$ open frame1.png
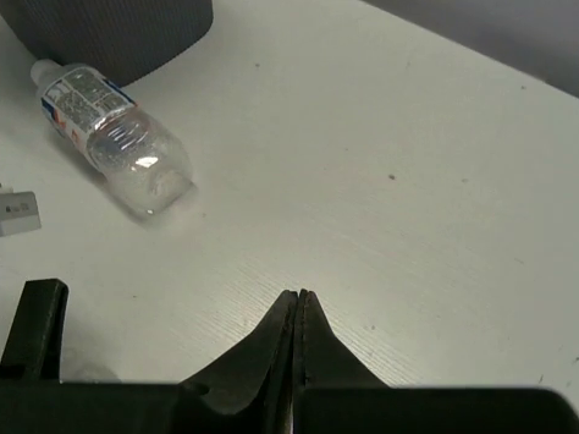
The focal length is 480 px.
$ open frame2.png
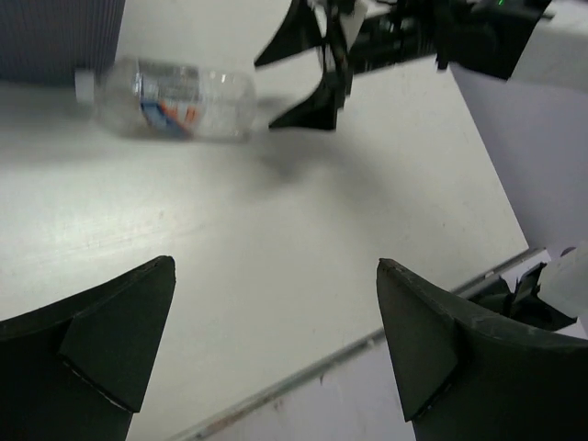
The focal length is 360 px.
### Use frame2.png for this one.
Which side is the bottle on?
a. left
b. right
a

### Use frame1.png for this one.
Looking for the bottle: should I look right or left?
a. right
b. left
b

